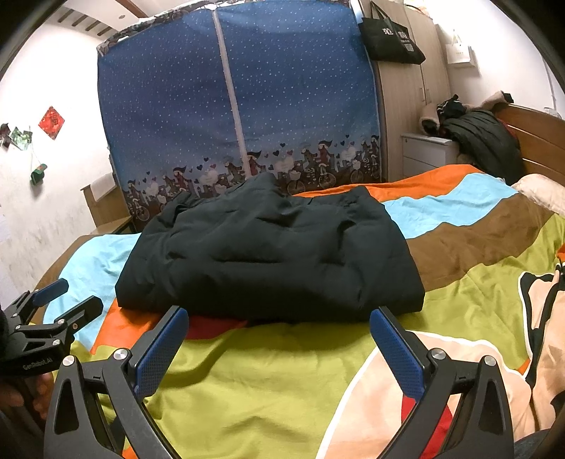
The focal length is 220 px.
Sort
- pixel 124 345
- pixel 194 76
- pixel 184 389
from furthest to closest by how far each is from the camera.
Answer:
pixel 194 76
pixel 124 345
pixel 184 389

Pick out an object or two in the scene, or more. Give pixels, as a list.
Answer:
- black tote bag (392, 39)

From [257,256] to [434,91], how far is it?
1648 millimetres

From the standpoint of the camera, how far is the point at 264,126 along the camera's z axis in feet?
3.015

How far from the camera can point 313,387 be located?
20.9 centimetres

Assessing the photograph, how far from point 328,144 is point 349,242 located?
87.9 cm

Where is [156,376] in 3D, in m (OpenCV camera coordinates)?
(-0.053, 0.057, 0.070)

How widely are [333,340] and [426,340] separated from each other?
0.417 feet

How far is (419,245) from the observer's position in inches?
14.94

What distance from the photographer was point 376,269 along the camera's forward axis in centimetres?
27.2

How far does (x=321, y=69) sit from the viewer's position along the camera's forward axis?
0.812 meters

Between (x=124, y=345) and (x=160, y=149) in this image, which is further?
(x=160, y=149)

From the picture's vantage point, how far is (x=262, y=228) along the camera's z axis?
0.954ft

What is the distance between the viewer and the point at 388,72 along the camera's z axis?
0.874 metres

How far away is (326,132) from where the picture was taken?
38.38 inches

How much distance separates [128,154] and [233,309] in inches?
45.16

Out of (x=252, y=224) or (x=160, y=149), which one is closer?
(x=252, y=224)

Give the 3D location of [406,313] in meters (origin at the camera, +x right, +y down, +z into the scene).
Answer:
(0.185, 0.101, 0.265)
